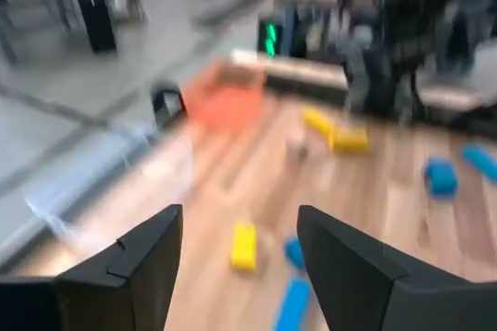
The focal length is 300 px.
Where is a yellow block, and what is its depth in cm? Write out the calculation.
Location: (244, 254)
Edge pixels: (243, 222), (243, 269)
Size in pixels = 269 - 222 = 47 px
Actual size ≈ 6.4 cm
Depth = focal length * actual size / size in pixels = 300 * 6.4 / 47 = 40.9 cm
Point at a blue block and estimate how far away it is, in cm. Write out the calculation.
Location: (294, 304)
Edge pixels: (282, 303), (305, 310)
Size in pixels = sqrt((305 - 282)^2 + (310 - 303)^2) = 24 px
Actual size ≈ 2.5 cm
Depth = focal length * actual size / size in pixels = 300 * 2.5 / 24 = 31.2 cm
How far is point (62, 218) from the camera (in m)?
0.422
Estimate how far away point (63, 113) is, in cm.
235.9
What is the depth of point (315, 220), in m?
0.092
